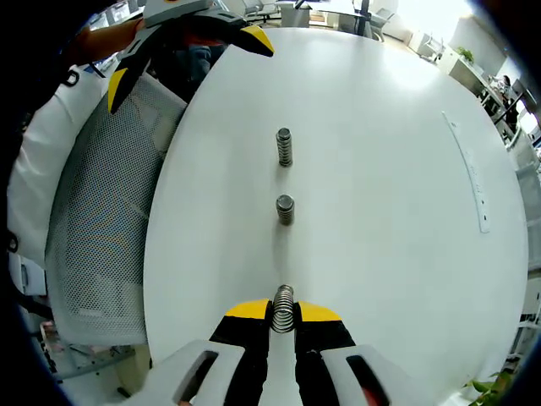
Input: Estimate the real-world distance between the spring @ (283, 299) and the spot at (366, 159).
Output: About 20.4 cm.
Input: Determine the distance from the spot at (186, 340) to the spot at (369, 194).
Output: They're about 30.1 cm apart.
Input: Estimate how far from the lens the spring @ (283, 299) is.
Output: It's about 10.9 cm away.
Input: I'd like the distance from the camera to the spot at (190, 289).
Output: About 18.6 cm from the camera.
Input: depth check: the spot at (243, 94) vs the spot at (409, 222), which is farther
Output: The spot at (243, 94) is the farther one.
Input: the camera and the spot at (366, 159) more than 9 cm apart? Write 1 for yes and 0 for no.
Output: 1
